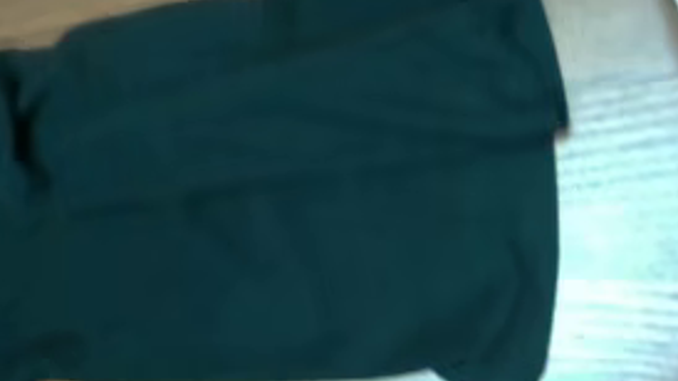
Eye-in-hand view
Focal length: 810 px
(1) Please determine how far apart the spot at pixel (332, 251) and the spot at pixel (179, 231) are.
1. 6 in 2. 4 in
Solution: 2
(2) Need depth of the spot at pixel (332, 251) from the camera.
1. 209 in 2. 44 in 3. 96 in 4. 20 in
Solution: 4
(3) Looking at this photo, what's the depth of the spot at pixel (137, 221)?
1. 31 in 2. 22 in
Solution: 2
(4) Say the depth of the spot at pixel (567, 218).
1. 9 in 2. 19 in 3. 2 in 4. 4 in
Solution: 2
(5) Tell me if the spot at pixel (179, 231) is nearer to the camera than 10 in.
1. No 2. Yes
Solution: 1
